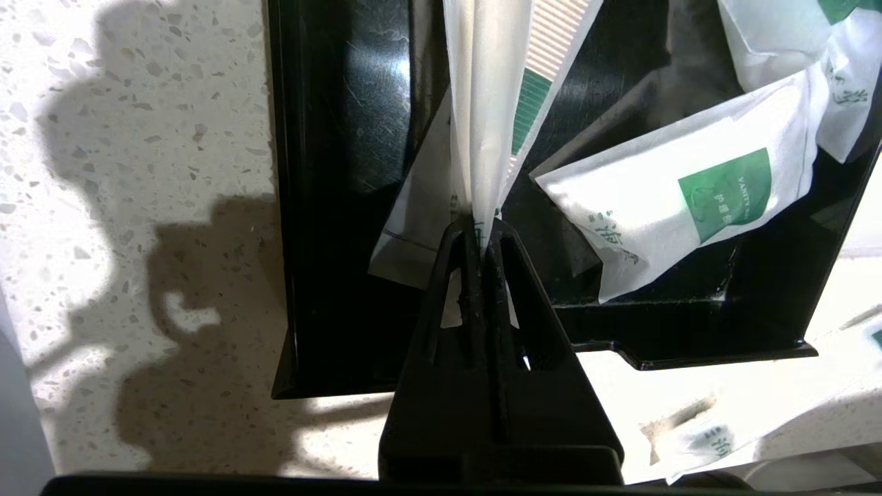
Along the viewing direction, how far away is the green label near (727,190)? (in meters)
Approximately 0.150 m
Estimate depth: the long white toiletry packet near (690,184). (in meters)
Approximately 0.152 m
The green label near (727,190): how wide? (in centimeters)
Approximately 2.7 cm
